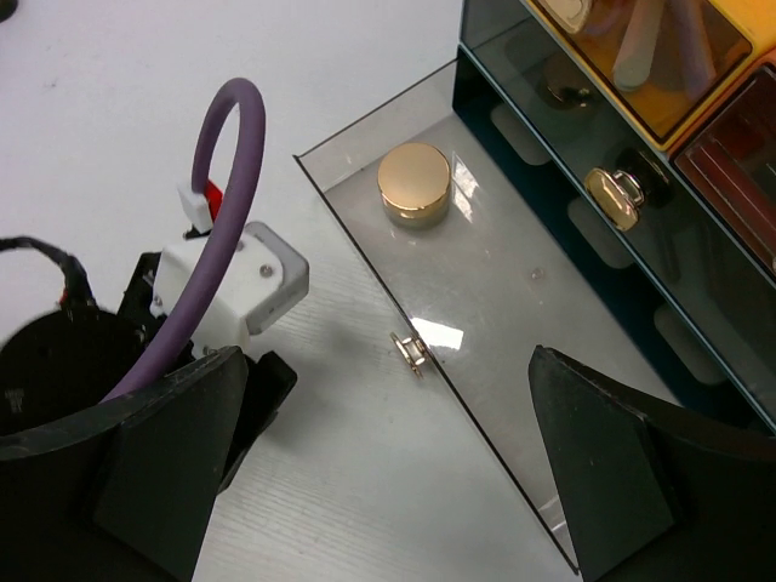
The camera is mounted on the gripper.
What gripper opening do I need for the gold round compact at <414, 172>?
53 mm
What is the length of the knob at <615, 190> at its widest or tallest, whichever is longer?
36 mm
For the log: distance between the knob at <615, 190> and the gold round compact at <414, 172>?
145 mm
